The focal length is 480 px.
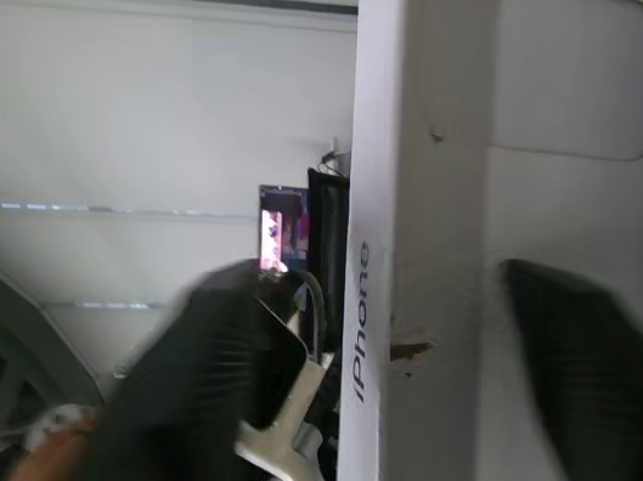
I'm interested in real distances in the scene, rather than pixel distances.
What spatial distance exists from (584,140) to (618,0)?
0.109 feet

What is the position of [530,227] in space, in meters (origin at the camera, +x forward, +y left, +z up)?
(0.102, -0.046, 0.003)

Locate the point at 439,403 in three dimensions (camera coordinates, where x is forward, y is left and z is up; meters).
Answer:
(0.095, -0.024, -0.033)

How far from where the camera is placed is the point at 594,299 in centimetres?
7.8

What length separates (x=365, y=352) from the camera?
0.326 ft

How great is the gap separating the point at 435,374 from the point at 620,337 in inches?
1.41

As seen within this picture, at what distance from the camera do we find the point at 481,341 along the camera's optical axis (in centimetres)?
9.9

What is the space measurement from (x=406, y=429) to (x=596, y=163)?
0.233 ft

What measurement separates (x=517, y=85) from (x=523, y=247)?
0.113 ft

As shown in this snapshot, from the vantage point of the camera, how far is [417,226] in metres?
0.09

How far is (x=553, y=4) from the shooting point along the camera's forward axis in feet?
0.33

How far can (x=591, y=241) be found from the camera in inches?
4.14

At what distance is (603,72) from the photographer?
0.10 meters

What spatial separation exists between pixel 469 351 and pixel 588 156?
0.168 feet

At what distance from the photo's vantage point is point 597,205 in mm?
105

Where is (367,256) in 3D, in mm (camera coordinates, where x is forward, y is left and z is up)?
(100, -10, -3)

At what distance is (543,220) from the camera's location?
0.338ft
